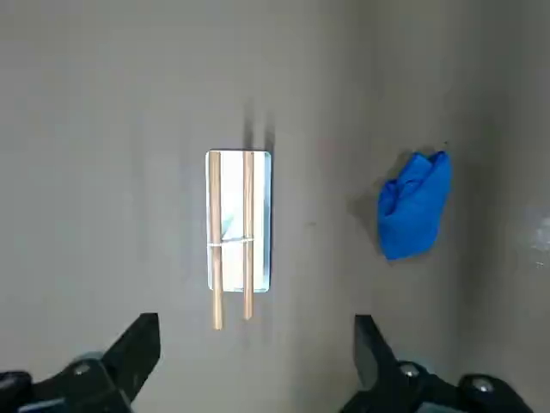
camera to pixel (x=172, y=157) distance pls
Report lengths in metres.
0.552m
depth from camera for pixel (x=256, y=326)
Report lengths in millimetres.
600mm
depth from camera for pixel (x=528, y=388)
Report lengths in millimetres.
608mm
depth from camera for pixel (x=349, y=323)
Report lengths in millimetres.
596mm
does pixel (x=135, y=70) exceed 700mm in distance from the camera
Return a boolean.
false
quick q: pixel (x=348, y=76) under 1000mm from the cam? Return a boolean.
true
